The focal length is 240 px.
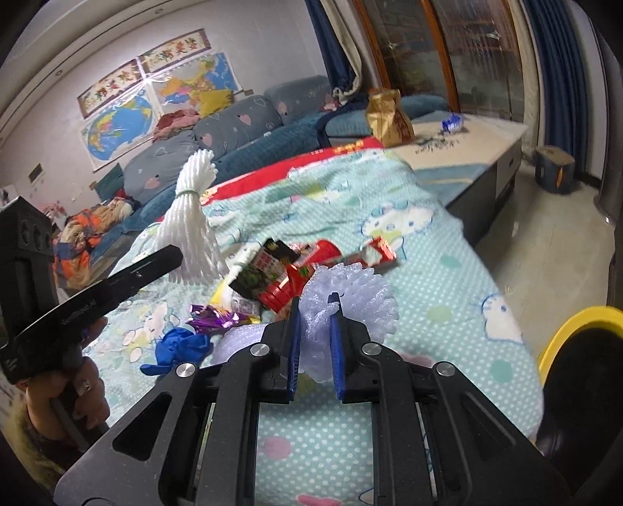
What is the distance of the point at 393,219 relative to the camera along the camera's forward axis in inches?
11.39

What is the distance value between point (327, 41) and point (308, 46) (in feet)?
2.540

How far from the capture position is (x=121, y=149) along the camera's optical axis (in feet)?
6.503

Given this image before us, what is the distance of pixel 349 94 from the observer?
217.4 cm

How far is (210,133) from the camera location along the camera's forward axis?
2.229 meters

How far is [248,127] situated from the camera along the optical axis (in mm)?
2368

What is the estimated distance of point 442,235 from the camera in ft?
0.812

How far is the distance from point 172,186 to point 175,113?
3.125 feet

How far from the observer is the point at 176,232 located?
16.7 centimetres

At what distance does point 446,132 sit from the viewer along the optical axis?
0.950m

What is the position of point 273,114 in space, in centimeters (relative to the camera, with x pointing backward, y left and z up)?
(-247.4, 44.6, 155.9)

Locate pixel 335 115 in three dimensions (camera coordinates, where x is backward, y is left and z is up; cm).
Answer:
(-194.2, -22.2, 120.3)

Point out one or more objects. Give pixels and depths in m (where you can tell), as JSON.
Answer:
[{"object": "cartoon-cat bedspread", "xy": [428, 273], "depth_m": 0.215}, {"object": "crumpled blue glove", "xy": [179, 346], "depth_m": 0.211}, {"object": "purple foil wrapper", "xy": [212, 313], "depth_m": 0.235}, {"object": "dark green packet", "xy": [257, 278], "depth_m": 0.260}, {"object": "yellow-rimmed bin", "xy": [576, 323]}]

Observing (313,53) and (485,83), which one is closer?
(485,83)

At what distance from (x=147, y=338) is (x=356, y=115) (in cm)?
194.9

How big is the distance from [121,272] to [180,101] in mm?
3029

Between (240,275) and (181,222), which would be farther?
(240,275)

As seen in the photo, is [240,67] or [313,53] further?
[313,53]
